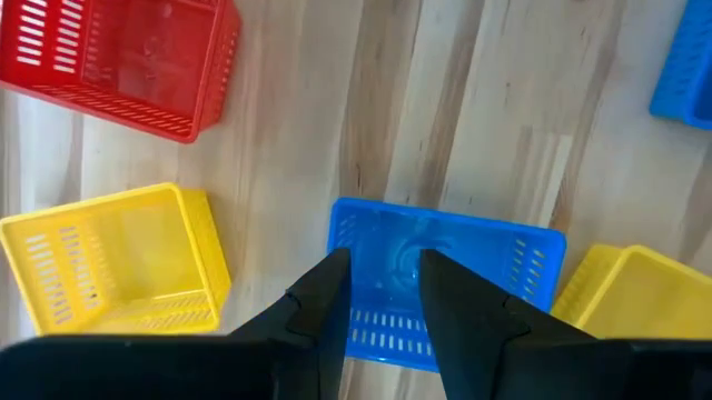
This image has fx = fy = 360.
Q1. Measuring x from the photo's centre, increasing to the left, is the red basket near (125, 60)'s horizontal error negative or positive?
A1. positive

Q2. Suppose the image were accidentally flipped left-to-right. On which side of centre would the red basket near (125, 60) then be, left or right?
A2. right

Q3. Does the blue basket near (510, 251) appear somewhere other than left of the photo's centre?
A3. yes

